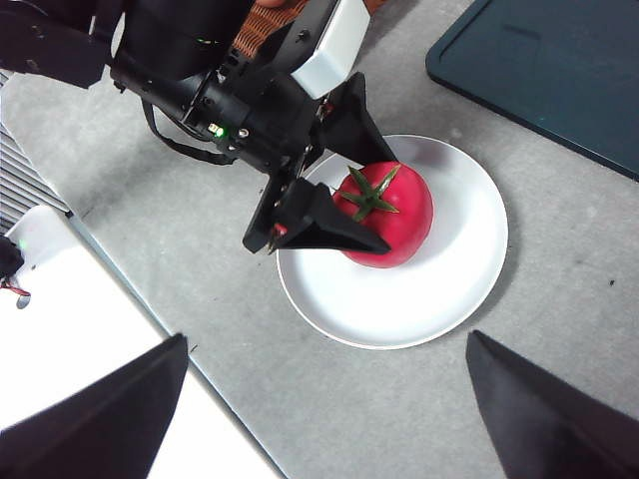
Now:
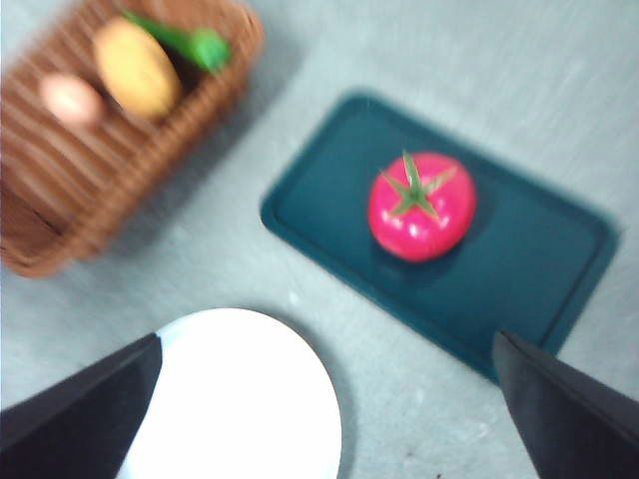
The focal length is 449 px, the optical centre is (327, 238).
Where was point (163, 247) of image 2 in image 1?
hidden
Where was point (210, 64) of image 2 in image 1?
out of view
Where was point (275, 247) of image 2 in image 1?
[439, 94]
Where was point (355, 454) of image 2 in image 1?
[519, 261]
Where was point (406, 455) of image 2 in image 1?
[576, 262]
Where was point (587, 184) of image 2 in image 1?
out of view
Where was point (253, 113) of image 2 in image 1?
out of view
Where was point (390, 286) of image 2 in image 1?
[561, 117]
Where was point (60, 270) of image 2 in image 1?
hidden
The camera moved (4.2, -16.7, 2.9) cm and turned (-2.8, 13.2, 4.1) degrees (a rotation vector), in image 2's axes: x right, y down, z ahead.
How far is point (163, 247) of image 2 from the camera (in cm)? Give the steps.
In image 1: hidden, so can't triangulate
Depth by eye ~ 41.0 cm
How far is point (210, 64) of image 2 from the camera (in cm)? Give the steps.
In image 1: out of view, so can't triangulate
Depth by eye ~ 37.8 cm
